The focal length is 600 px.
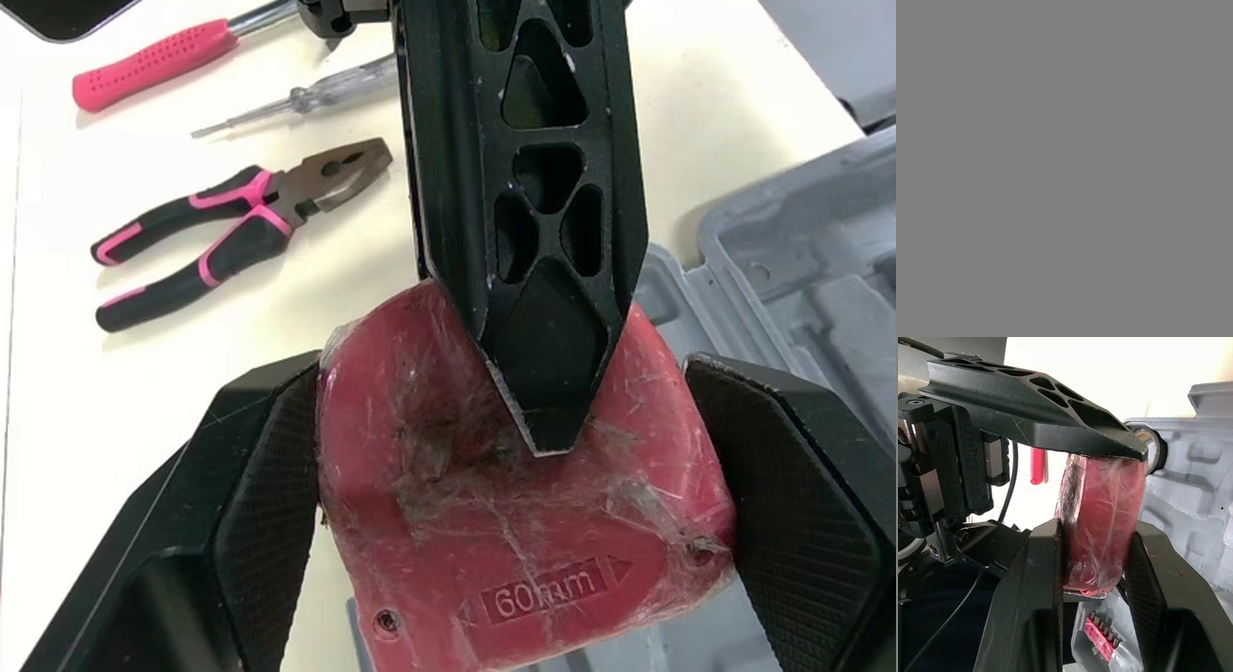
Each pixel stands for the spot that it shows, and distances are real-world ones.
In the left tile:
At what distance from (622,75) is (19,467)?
307mm

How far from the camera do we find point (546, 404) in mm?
79

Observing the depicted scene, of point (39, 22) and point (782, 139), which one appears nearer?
point (39, 22)

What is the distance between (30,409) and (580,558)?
0.295 metres

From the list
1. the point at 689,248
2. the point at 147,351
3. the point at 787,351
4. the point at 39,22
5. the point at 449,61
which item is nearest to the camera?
the point at 449,61

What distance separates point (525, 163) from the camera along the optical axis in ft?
0.241

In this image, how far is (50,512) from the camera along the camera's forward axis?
259 mm

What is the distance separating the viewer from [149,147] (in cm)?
32.9

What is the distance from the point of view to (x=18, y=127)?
37.2 cm

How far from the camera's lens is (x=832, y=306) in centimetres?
18.9

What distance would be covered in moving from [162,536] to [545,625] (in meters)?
0.053

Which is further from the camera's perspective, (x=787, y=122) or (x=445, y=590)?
(x=787, y=122)

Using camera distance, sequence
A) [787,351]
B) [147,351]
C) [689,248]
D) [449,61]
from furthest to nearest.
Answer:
[147,351] → [689,248] → [787,351] → [449,61]

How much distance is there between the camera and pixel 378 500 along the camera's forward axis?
0.282ft

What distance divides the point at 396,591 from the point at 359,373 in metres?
0.032

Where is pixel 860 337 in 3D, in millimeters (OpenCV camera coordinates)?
(128, 0, 183)

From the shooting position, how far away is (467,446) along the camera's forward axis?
0.085 metres

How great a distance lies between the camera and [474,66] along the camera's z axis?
70mm

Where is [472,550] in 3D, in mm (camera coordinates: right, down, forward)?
(3, 30, 84)

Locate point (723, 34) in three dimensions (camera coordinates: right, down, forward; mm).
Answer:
(120, -132, 256)

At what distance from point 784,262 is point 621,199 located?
0.156 metres

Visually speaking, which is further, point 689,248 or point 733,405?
point 689,248

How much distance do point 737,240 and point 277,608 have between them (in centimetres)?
18.5
